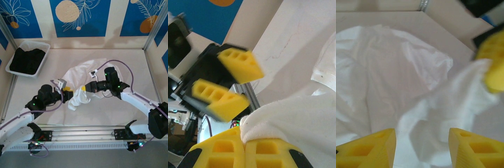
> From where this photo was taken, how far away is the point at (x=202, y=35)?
I'd estimate 606 mm.
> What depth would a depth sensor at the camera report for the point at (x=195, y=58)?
198 mm.
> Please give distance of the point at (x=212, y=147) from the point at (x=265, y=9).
Straight line: 671 mm.
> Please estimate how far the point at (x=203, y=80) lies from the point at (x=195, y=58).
~40 mm
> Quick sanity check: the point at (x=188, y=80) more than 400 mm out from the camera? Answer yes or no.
No.
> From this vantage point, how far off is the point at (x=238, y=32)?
644 mm, roughly.
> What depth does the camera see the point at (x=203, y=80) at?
183 mm from the camera.
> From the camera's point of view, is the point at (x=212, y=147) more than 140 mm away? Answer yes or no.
No.
